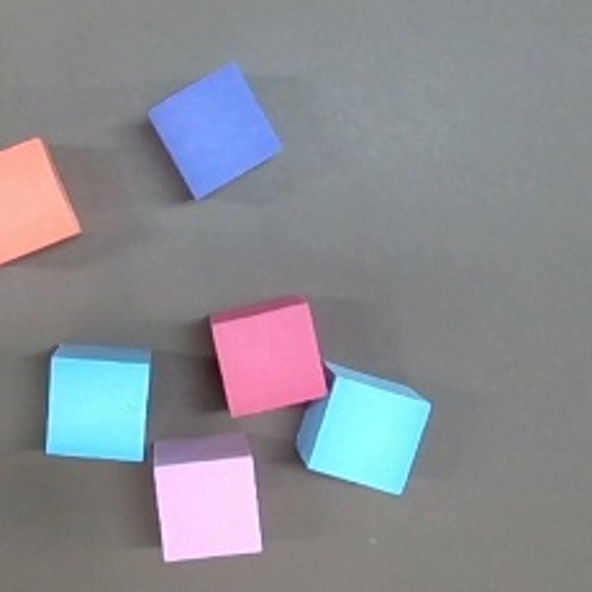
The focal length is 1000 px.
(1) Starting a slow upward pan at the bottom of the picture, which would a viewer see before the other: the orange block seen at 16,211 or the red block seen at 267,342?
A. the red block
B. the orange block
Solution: A.
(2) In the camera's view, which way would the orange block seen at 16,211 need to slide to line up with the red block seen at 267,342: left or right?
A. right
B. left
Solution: A.
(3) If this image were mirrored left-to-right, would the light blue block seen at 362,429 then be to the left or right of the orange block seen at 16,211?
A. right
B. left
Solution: B.
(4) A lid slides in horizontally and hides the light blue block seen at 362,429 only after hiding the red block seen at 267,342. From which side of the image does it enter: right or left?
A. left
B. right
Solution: A.
